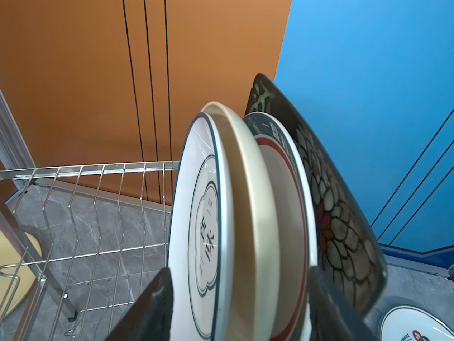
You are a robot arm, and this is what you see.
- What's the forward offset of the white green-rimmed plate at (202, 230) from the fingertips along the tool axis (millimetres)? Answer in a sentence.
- The fingertips would draw even with the white green-rimmed plate at (202, 230) after a forward move of 86 mm.
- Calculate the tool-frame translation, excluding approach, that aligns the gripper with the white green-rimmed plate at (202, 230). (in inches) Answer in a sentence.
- The in-plane displacement from the gripper axis to the white green-rimmed plate at (202, 230) amounts to 1.2 in left and 2.6 in down.
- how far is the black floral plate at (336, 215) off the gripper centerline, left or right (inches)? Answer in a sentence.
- Seen from the wrist camera, the black floral plate at (336, 215) is offset from the fingertips by 2.3 in right.
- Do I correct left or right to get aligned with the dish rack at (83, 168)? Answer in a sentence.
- From the hand's current position, the dish rack at (83, 168) is to the left.
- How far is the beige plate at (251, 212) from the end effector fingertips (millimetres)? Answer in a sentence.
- The beige plate at (251, 212) lies roughly 35 mm from the fingertips.
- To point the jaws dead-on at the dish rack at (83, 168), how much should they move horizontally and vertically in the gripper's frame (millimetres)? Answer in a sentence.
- Aligning the claw with the dish rack at (83, 168) in gripper coordinates takes 185 mm left and 71 mm down.
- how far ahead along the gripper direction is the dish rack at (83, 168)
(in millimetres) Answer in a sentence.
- Along the gripper's pointing direction, the dish rack at (83, 168) lies ahead of the fingertips by 184 mm.
